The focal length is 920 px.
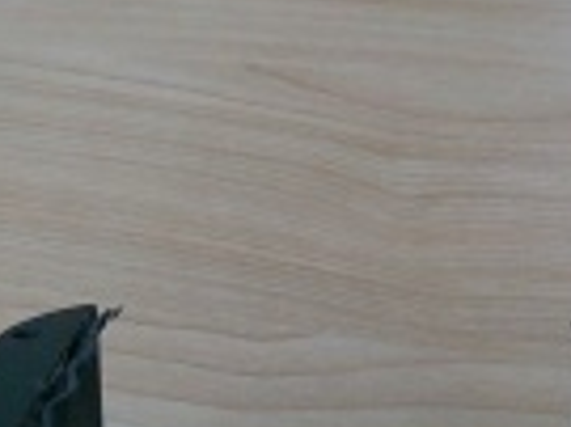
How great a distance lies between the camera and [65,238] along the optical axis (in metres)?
0.222

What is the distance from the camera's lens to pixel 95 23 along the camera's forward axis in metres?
0.289

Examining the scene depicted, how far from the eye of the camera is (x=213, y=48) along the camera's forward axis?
10.97 inches

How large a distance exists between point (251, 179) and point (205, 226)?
0.065ft

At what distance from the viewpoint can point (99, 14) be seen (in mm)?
293

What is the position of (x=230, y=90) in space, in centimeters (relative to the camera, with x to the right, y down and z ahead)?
(-1.6, -3.4, 26.4)

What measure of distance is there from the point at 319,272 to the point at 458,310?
0.108 ft

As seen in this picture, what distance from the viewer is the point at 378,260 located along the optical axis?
21.6cm

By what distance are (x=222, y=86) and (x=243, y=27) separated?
31 mm

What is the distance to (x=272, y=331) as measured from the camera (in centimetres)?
20.0

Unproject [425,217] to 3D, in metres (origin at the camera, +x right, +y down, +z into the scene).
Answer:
(0.034, 0.001, 0.226)

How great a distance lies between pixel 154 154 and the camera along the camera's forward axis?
24.4 centimetres

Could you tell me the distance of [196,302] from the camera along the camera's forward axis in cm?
20.7

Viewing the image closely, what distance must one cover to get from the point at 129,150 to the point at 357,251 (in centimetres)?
7.0

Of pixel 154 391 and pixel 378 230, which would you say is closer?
pixel 154 391

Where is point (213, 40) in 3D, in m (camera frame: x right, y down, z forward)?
(-0.022, -0.051, 0.282)

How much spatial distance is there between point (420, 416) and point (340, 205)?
64mm

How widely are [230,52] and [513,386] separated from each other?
0.137 metres

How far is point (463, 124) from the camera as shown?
0.252m
